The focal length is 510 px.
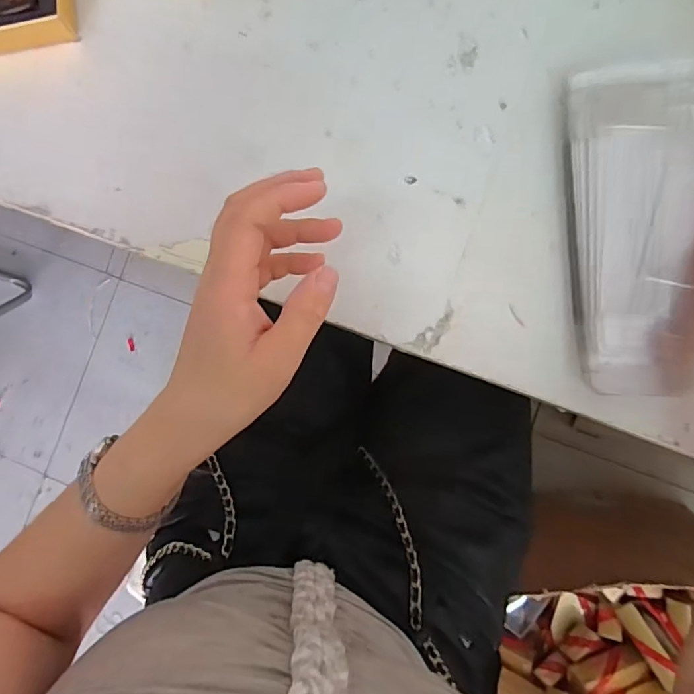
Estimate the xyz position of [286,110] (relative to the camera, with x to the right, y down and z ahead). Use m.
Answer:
(-0.045, -0.171, 0.346)

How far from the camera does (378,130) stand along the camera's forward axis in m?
0.350

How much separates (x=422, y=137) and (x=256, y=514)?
1.131 feet

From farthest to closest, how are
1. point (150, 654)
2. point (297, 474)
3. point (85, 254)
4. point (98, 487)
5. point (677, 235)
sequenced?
point (85, 254), point (297, 474), point (677, 235), point (98, 487), point (150, 654)

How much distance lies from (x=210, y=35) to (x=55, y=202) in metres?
0.167

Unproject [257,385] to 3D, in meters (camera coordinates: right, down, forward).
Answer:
(-0.045, 0.017, 0.240)

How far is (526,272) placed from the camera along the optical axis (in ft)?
1.164

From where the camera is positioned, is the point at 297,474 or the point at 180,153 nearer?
the point at 180,153

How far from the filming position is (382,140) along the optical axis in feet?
1.150

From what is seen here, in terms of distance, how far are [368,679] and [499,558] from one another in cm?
29.8

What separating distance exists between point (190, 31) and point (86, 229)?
0.166 meters

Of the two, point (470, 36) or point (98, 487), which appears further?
point (470, 36)

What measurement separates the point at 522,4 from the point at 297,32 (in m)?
0.156

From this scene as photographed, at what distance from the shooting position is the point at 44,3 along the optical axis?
0.998ft

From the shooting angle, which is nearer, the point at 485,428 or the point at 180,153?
the point at 180,153

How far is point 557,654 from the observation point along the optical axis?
91.6 centimetres

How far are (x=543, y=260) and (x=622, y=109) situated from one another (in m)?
0.103

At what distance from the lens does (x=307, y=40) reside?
34.7 centimetres

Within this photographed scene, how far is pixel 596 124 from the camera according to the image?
0.339 metres

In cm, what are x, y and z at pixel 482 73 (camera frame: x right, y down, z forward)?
(9.1, -19.2, 35.5)

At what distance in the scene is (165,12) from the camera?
0.340 m

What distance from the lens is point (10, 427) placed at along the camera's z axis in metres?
1.028

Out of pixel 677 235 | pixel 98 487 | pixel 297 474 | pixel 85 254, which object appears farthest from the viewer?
pixel 85 254
